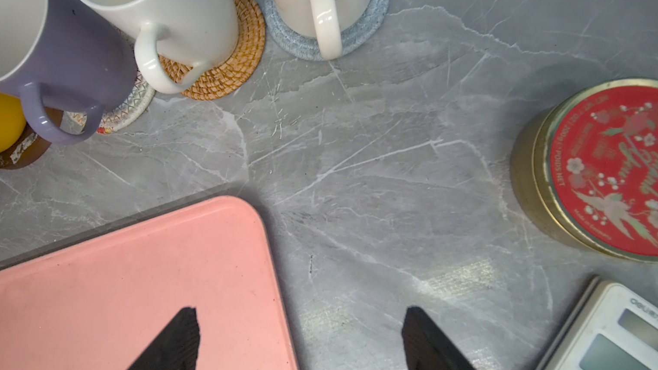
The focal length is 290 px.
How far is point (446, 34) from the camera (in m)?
0.23
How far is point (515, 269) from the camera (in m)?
0.20
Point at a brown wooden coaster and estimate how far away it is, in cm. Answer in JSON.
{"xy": [30, 150], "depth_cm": 28.2}
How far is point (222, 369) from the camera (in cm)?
22.4
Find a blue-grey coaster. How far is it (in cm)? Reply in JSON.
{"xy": [367, 22], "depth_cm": 23.8}
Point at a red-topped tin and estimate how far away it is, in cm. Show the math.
Location: (627, 170)
Endpoints: (620, 79), (620, 257)
Size in pixels = 257 - 79 = 178 px
Physical size ~ 9.5 cm
Distance from the camera = focal length * physical size / size in pixels = 290 * 9.5 / 178 = 15.5 cm
